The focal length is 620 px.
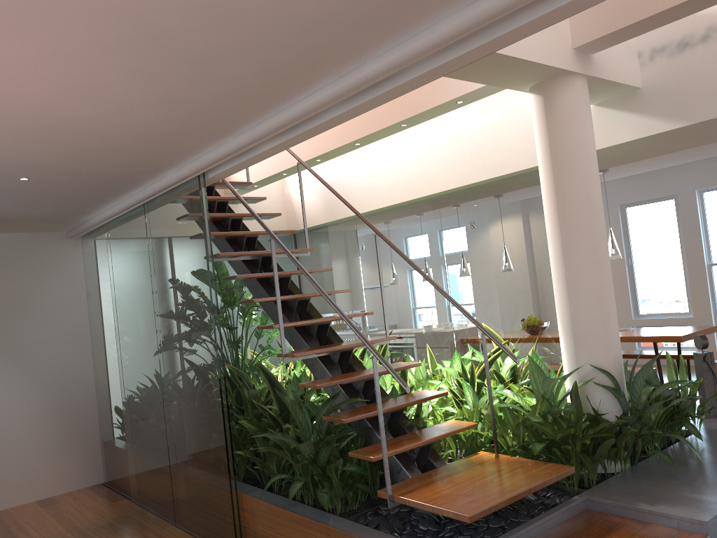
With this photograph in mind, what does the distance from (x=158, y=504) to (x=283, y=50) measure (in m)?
3.69

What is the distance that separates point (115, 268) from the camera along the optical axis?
4995 mm

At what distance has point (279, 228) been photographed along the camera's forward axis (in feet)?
23.6

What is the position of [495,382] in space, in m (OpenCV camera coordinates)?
(0.92, 0.77, 4.18)

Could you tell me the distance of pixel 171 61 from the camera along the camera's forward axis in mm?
2140

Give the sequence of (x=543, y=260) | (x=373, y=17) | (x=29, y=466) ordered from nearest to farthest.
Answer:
1. (x=373, y=17)
2. (x=543, y=260)
3. (x=29, y=466)

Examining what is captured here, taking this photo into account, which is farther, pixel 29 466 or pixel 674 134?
pixel 29 466

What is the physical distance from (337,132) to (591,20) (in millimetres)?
2310

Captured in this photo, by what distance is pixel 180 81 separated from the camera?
2.33 m

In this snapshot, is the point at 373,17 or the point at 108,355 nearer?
the point at 373,17

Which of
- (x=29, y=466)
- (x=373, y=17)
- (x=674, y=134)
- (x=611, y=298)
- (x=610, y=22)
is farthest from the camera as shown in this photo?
(x=29, y=466)

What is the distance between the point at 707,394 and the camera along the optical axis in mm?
4245

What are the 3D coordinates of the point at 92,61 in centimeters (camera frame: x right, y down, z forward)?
(-88, -69, 206)

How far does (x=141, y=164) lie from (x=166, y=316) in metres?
1.15

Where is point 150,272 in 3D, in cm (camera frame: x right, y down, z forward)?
(-147, 2, 441)

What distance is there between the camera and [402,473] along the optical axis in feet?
10.5

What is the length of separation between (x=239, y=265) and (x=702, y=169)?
6.64 metres

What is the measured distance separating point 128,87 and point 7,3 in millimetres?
695

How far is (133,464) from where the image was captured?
4965 mm

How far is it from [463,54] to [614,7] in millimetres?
1609

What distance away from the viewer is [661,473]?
3242 millimetres

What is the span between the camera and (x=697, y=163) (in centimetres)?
819

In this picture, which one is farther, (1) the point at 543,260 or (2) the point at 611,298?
(1) the point at 543,260
